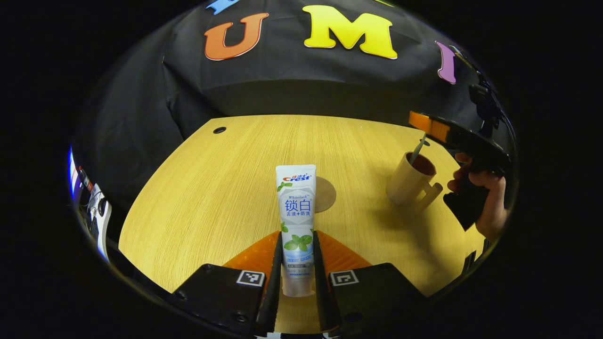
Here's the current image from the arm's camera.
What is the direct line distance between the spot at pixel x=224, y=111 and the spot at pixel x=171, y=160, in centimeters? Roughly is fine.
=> approximately 33 centimeters
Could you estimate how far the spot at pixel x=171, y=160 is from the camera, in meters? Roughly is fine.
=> approximately 0.35 meters
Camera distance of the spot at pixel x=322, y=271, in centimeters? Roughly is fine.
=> approximately 8 centimeters
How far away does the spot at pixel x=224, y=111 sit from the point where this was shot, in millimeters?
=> approximately 536 millimeters
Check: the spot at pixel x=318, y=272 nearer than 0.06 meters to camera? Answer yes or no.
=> no
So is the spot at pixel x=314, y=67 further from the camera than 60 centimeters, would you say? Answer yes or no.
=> no
